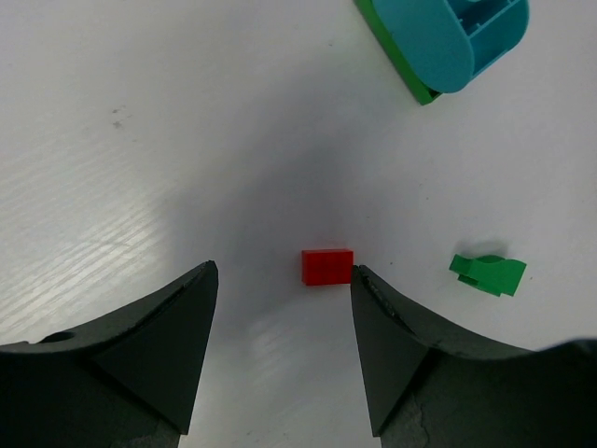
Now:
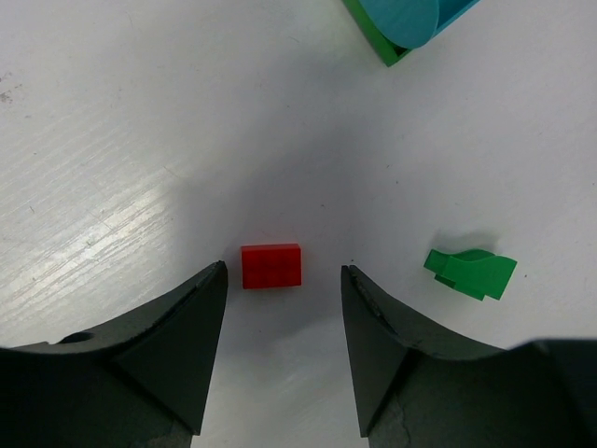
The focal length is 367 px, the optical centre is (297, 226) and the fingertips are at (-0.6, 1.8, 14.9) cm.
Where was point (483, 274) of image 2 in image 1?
[501, 274]
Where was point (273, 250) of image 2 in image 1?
[331, 253]
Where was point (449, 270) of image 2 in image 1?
[473, 271]
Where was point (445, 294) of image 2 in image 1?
[468, 292]
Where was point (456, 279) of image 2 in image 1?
[479, 278]
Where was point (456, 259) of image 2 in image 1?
[479, 261]
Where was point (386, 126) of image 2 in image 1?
[419, 153]
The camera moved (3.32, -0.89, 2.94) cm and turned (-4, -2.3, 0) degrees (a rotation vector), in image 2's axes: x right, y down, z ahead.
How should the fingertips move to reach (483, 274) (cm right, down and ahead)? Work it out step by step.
In image 1: (501, 274)
Lens distortion: small
Corrected for the turn = (501, 274) rotated by (4, 2.3, 0) degrees = (519, 249)
Parallax in x = 519 - 483 = 36 px
Pixels from centre = 519 - 297 = 222 px
Depth = (focal length · move right - pixels from centre · move ahead) / parallax = (367 · 3.32 - 222 · 2.94) / 36 = (1218.44 - 652.68) / 36 = 565.76 / 36 = 15.7 cm
Right of the camera = (x - centre x) · depth / focal length = (483 - 297) · 15.7 / 367 = 8.0 cm
Down from the camera = (y - centre y) · depth / focal length = (274 - 226) · 15.7 / 367 = 2.1 cm
From the fingertips = (right, down, depth) - fingertips = (8.0, 2.1, 15.7) - (-0.6, 1.8, 14.9) = (8.6, 0.3, 0.8) cm
Between the fingers? no
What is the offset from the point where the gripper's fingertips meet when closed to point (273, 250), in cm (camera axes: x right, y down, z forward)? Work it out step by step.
In image 1: (331, 253)
Lens distortion: small
Corrected for the turn = (331, 253) rotated by (4, 2.3, 0) degrees = (346, 227)
Parallax in x = 346 - 273 = 73 px
Pixels from centre = 346 - 297 = 49 px
Depth = (focal length · move right - pixels from centre · move ahead) / parallax = (367 · 3.32 - 49 · 2.94) / 73 = (1218.44 - 144.06) / 73 = 1074.38 / 73 = 14.7 cm
Right of the camera = (x - centre x) · depth / focal length = (273 - 297) · 14.7 / 367 = -1.0 cm
Down from the camera = (y - centre y) · depth / focal length = (250 - 226) · 14.7 / 367 = 1.0 cm
From the fingertips = (right, down, depth) - fingertips = (-1.0, 1.0, 14.7) - (-0.6, 1.8, 14.9) = (-0.4, -0.8, -0.2) cm
Between the fingers? maybe
